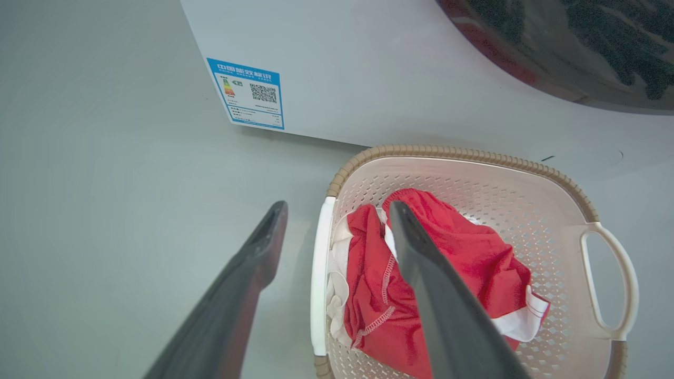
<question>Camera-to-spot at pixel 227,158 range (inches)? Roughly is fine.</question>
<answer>13</answer>
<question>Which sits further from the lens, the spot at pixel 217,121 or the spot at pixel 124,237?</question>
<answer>spot at pixel 217,121</answer>
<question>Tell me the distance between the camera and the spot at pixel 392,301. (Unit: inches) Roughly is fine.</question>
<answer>9</answer>
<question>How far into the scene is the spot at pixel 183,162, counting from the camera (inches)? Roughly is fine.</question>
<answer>13</answer>
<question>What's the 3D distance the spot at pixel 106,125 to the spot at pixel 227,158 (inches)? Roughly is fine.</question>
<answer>6</answer>
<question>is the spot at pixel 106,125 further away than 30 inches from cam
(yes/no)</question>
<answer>no</answer>
